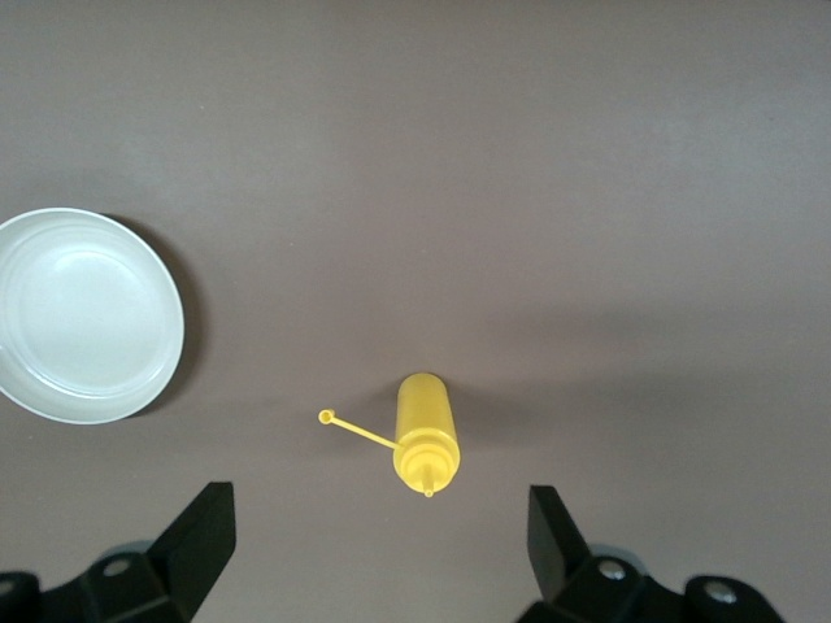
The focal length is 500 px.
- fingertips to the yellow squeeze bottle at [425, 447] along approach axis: 0.171 m
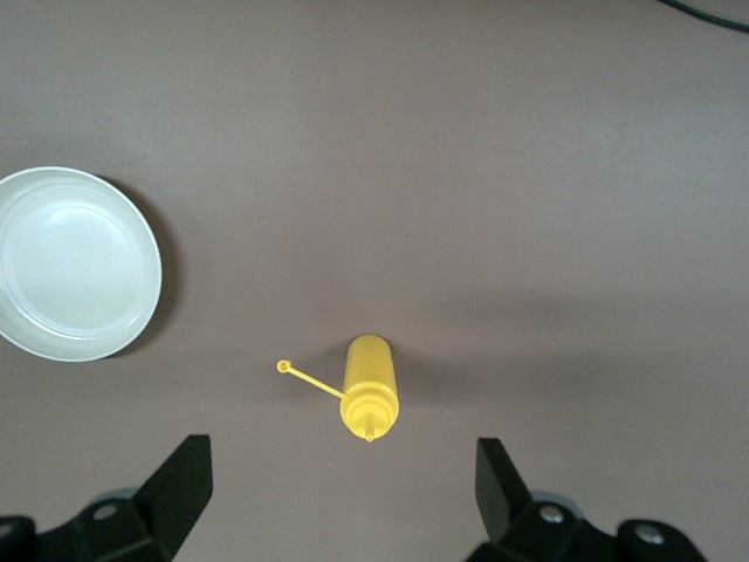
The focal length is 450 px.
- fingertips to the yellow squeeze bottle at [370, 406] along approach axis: 0.179 m
